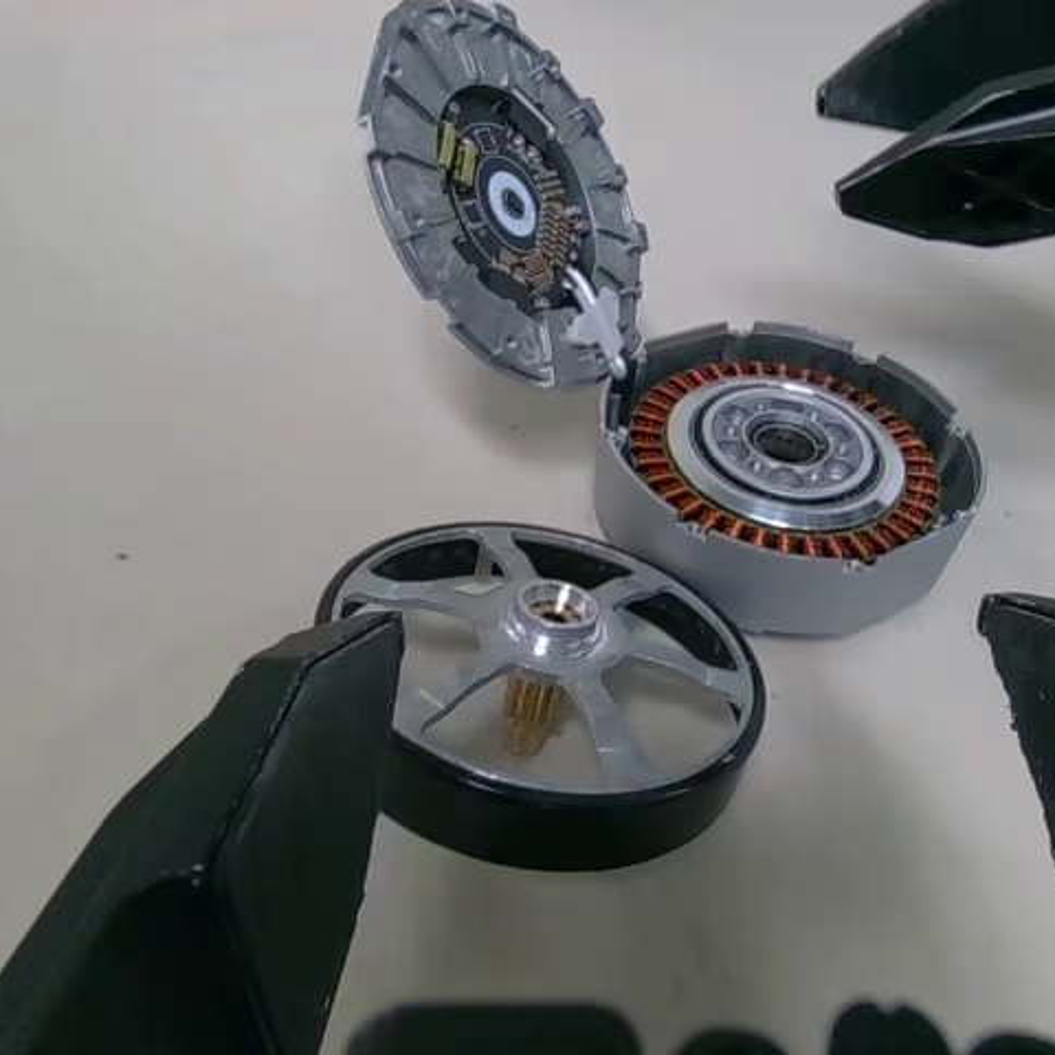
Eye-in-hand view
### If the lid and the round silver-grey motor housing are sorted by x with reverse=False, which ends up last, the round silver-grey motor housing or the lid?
The round silver-grey motor housing.

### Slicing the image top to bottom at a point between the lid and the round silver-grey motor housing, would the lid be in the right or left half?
Left.

